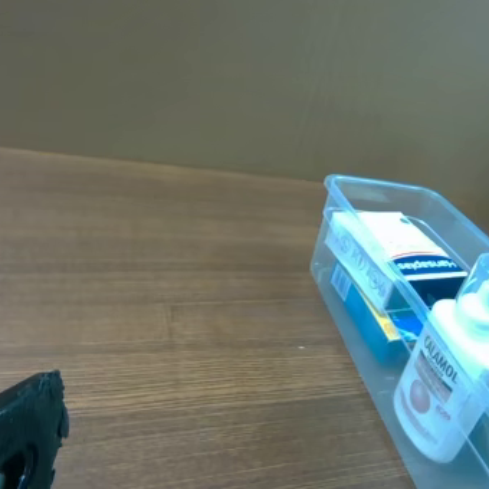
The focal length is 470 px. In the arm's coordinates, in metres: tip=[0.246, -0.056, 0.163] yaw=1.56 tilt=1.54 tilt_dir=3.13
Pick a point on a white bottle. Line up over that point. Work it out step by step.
White bottle: at (448, 377)
Where the gripper would land: below the image
Offset right in the image ≈ 0.120 m
Offset up in the image ≈ 0.132 m
Image right, in the arm's axes = (cos(yaw), sin(yaw)) = (cos(1.56), sin(1.56)) = (0.011, 1.000)
Image up, in the arm's axes = (-sin(yaw), cos(yaw)) = (-1.000, 0.011)
Move = offset right × image right + offset up × image up = 0.120 × (0.011, 1.000) + 0.132 × (-1.000, 0.011) = (-0.131, 0.121) m
Goal = tip + move = (0.246, -0.056) + (-0.131, 0.121) = (0.115, 0.065) m
Length of the move = √((-0.131)² + 0.121²) = 0.178 m
Lined up before the move (within 0.02 m)? 0.178 ≥ 0.02, so no
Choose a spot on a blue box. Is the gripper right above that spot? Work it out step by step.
Blue box: at (409, 263)
Where the gripper would land: below the image
Offset right in the image ≈ 0.122 m
Offset up in the image ≈ 0.254 m
Image right, in the arm's axes = (cos(yaw), sin(yaw)) = (cos(1.56), sin(1.56)) = (0.011, 1.000)
Image up, in the arm's axes = (-sin(yaw), cos(yaw)) = (-1.000, 0.011)
Move = offset right × image right + offset up × image up = 0.122 × (0.011, 1.000) + 0.254 × (-1.000, 0.011) = (-0.253, 0.125) m
Goal = tip + move = (0.246, -0.056) + (-0.253, 0.125) = (-0.007, 0.069) m
Length of the move = √((-0.253)² + 0.125²) = 0.282 m
Lined up (within 0.02 m)? 0.282 ≥ 0.02, so no
